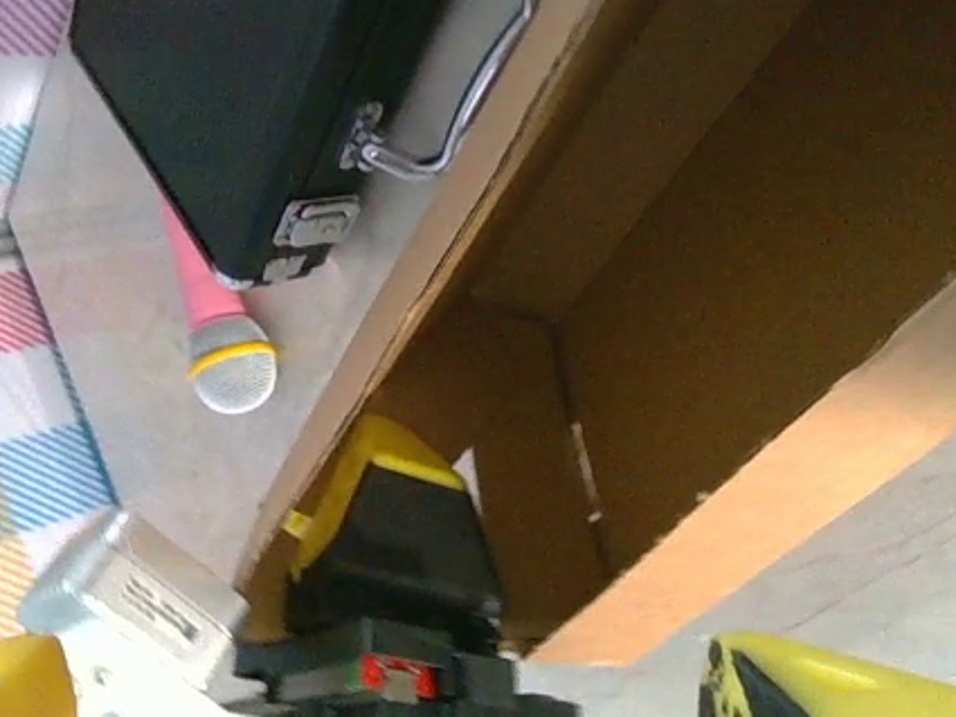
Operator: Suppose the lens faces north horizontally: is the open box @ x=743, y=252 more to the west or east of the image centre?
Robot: east
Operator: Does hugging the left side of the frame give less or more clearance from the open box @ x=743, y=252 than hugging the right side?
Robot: more
